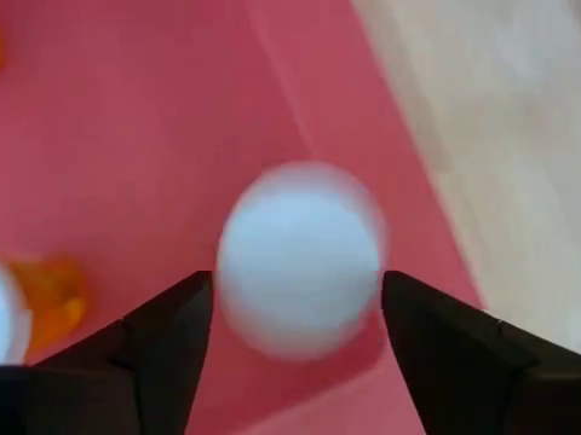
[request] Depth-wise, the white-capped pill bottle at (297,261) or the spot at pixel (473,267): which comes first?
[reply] The white-capped pill bottle at (297,261) sits closer.
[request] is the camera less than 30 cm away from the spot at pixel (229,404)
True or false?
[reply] True.
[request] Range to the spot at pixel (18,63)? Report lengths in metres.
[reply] 0.164 m, roughly.
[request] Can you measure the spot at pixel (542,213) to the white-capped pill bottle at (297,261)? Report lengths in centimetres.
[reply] Around 14.8 cm.
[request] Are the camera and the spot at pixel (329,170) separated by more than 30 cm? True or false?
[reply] False.
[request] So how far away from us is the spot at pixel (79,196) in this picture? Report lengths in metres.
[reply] The spot at pixel (79,196) sits about 0.163 m away.
